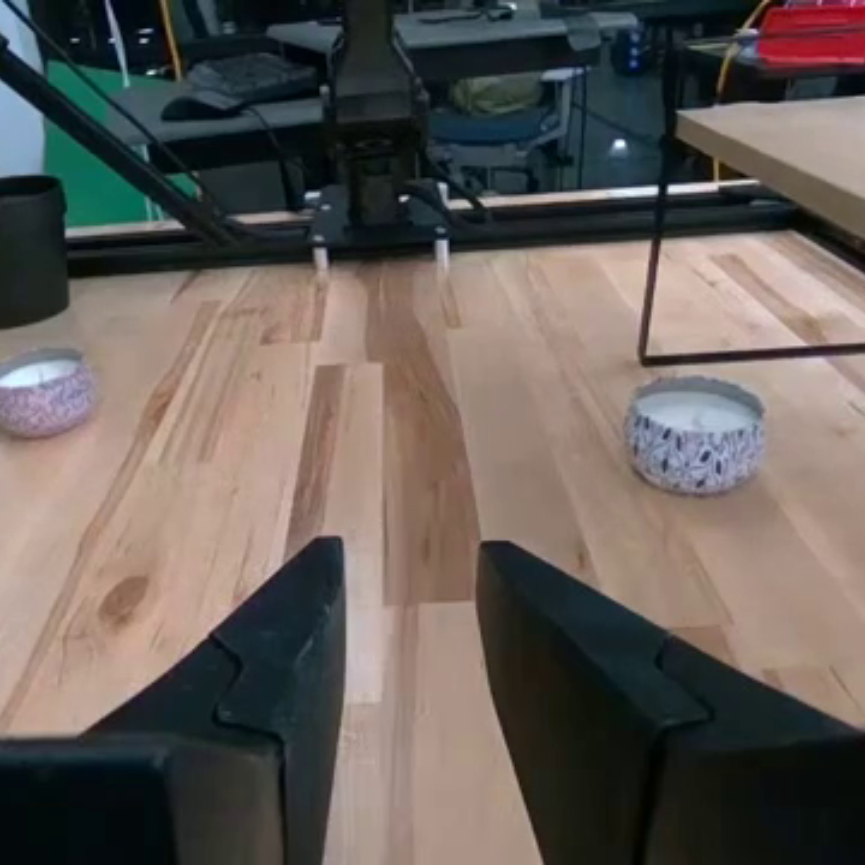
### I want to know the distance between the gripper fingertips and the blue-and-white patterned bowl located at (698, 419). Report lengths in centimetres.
About 29.7 centimetres.

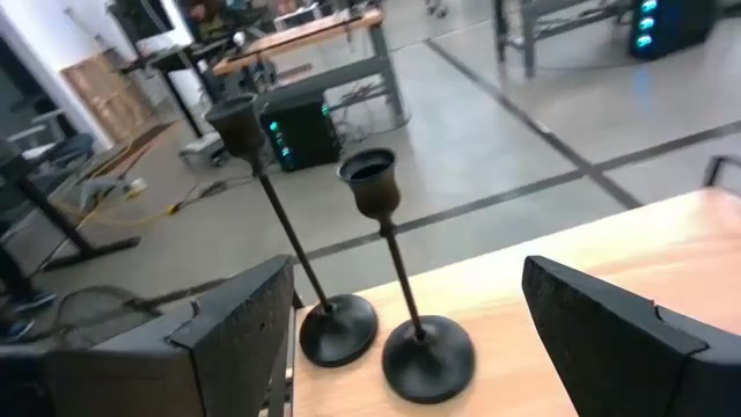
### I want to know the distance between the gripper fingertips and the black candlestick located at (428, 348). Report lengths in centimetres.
About 17.6 centimetres.

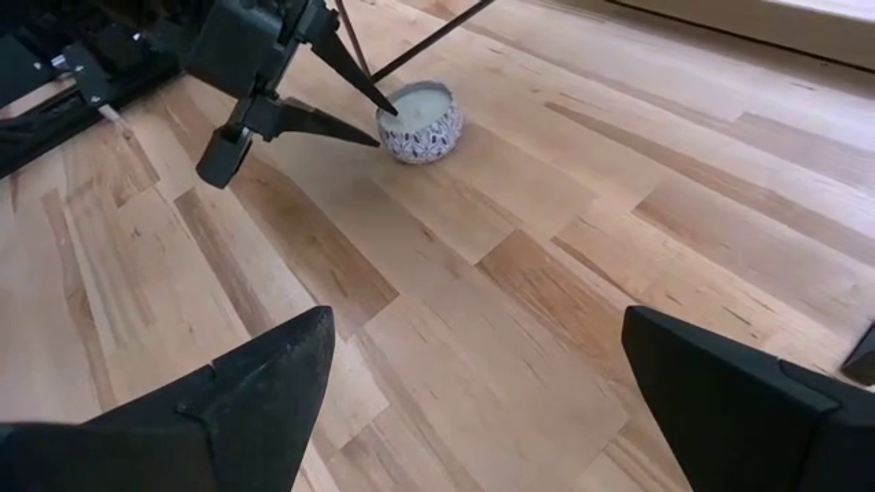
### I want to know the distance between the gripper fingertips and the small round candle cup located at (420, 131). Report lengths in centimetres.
About 22.4 centimetres.

